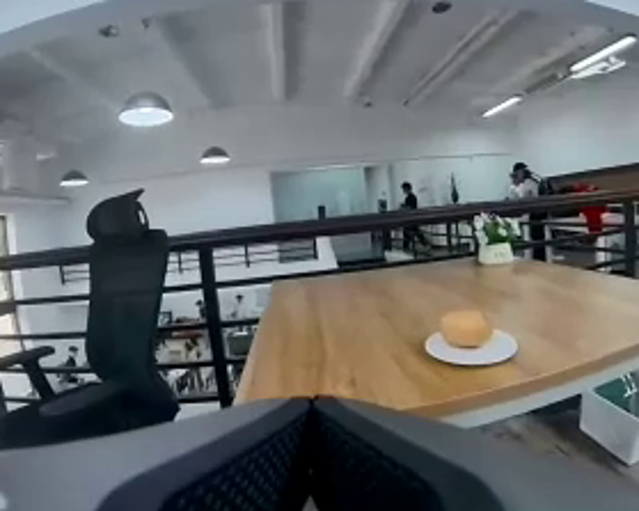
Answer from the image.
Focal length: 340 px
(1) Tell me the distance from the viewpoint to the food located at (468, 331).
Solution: roughly 55.4 centimetres
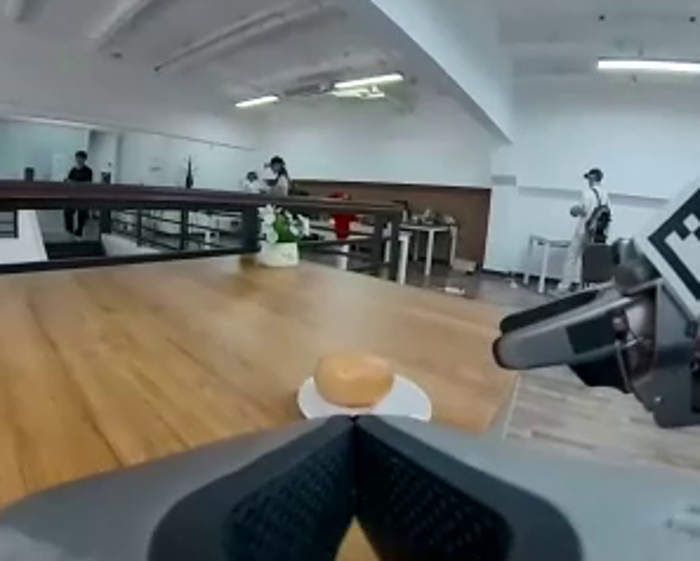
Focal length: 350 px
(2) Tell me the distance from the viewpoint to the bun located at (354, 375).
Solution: roughly 38.6 centimetres
